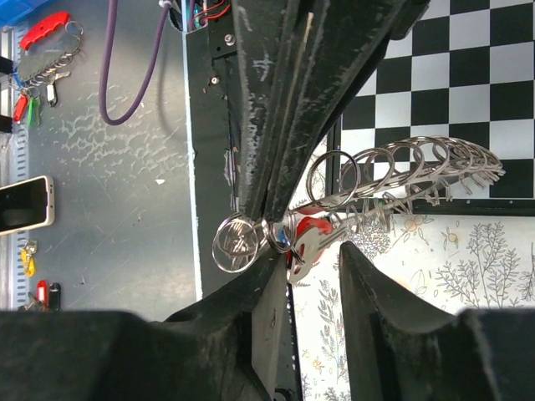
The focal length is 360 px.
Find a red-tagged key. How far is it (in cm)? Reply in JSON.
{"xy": [22, 104], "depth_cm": 61.2}
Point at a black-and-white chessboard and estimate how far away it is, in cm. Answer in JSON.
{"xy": [528, 77], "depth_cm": 32.0}
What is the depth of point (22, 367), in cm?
3.1
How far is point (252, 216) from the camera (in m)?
0.12
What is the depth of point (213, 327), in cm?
6.3
